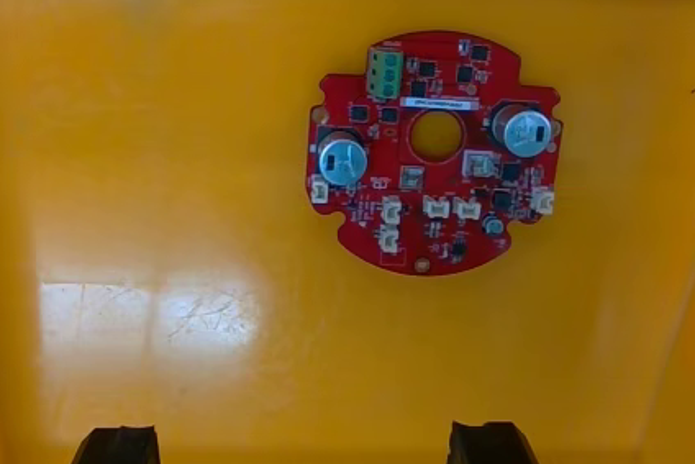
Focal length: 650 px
distance from camera to the spare board located at (431, 151) ... 24 cm
the spare board located at (431, 151) breadth ... 9 cm
